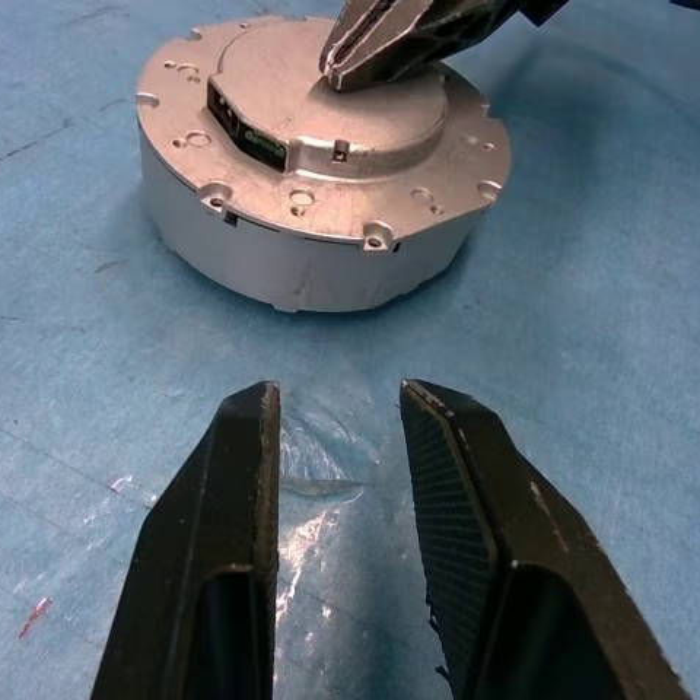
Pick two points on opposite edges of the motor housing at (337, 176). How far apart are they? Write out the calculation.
Physical span ≈ 8.8 cm
Endpoints: (138, 98), (471, 230)
Span in the image = √((471 − 138)² + (230 − 98)²) = 358 px
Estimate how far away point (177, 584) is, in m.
0.06
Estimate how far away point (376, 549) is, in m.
0.12
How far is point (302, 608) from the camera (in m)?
0.11
